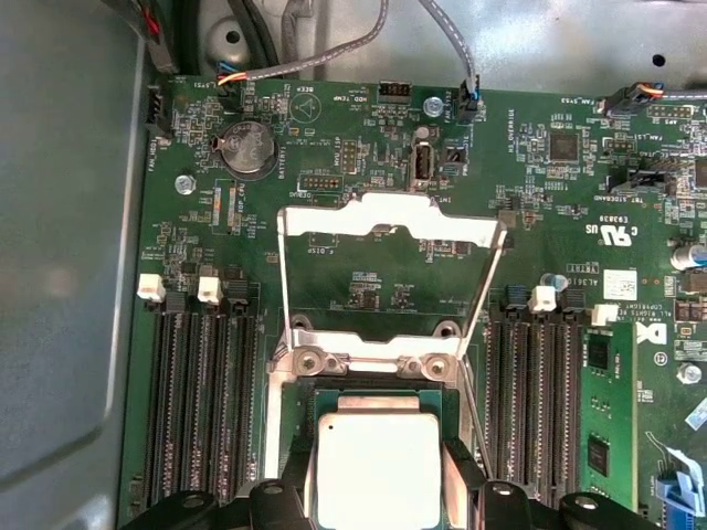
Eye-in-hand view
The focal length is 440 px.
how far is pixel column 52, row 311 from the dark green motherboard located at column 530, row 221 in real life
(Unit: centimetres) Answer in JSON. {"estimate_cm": 16.3}
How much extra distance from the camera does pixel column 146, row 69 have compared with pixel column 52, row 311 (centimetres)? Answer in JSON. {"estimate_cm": 4.1}
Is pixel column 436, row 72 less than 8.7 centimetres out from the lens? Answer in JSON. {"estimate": false}
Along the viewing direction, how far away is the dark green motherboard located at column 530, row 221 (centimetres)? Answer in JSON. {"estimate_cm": 16.8}
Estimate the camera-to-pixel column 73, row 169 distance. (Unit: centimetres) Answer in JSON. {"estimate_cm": 13.0}
